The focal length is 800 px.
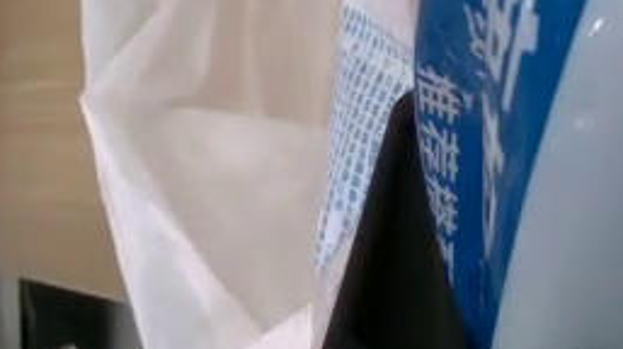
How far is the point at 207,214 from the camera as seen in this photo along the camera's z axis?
0.256m

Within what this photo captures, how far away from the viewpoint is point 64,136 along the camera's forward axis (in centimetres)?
54.3

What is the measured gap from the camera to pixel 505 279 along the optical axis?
6.1 cm

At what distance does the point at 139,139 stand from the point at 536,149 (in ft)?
0.719

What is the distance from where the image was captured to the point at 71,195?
53.1 cm

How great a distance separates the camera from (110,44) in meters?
0.264

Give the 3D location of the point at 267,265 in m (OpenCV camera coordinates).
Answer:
(-0.012, 0.028, 0.251)

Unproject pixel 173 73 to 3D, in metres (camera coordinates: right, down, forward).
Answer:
(-0.044, -0.034, 0.268)

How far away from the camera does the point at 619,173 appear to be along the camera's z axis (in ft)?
0.166

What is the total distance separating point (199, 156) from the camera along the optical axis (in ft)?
0.862

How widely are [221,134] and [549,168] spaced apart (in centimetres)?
21.8

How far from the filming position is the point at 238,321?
243 mm

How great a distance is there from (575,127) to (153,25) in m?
0.230

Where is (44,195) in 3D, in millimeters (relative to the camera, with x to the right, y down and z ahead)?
(-178, 13, 562)

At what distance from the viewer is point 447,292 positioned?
78 millimetres
